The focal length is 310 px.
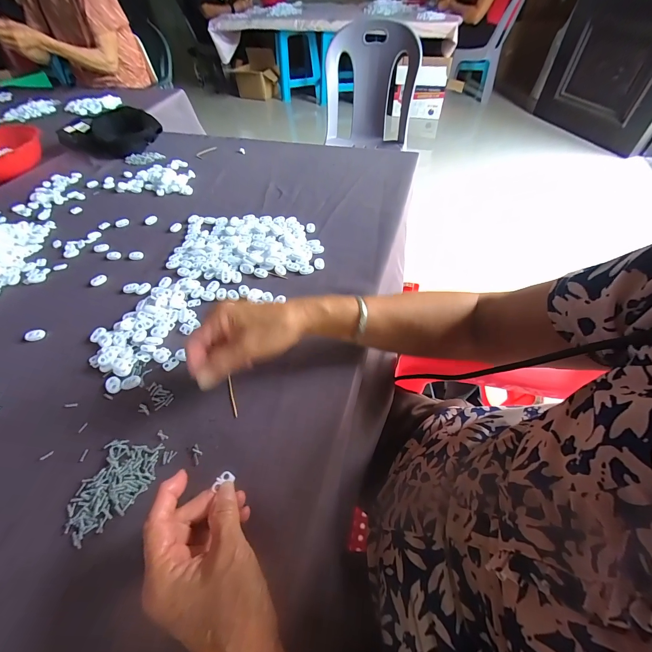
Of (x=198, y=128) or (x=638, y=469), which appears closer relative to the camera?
(x=638, y=469)

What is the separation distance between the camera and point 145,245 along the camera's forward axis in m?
0.54

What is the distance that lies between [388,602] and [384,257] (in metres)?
0.44

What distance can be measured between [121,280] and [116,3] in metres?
1.29

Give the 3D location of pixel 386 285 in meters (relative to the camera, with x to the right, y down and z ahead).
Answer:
(0.096, -0.064, 0.484)

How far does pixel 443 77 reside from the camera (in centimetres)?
220.3

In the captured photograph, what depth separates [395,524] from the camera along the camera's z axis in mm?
293

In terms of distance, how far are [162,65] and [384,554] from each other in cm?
184.9

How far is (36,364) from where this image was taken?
392 mm

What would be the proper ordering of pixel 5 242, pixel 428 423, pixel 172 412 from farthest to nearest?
pixel 5 242 → pixel 428 423 → pixel 172 412

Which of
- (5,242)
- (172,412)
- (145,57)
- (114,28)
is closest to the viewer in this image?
(172,412)

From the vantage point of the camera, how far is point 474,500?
0.25 metres

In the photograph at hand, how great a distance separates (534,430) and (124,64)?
1749mm

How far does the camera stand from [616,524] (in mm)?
160

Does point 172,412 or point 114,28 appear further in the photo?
point 114,28

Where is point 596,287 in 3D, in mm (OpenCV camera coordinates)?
(206, -29, 233)

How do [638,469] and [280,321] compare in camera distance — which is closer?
[638,469]

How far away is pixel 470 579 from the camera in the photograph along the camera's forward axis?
222 millimetres

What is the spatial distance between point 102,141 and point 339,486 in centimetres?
95.4

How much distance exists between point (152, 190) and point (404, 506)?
739 mm

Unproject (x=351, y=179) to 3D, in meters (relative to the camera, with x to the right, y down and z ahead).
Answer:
(0.053, -0.307, 0.639)

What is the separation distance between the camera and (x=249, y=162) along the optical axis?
0.71 m

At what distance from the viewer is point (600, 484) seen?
178 millimetres
